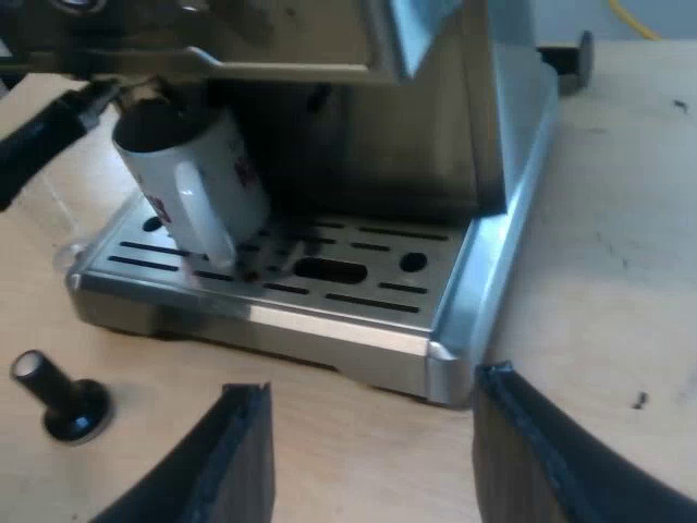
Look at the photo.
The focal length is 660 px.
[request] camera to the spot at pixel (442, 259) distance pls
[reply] ~44.3 centimeters
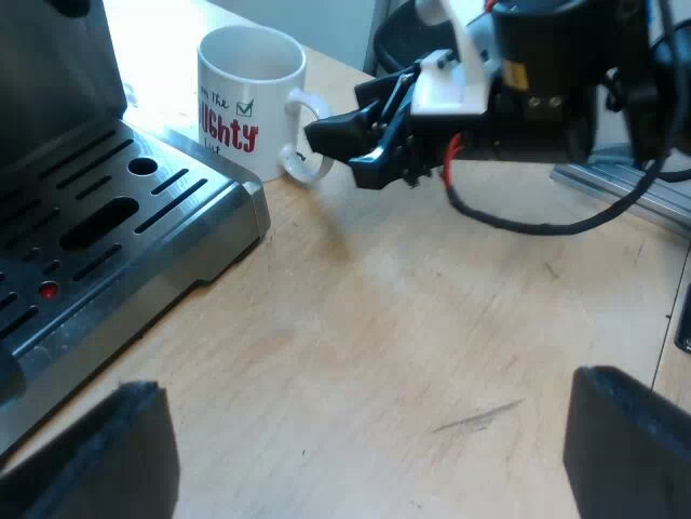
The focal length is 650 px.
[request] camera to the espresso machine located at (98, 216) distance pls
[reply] ~40.2 centimeters
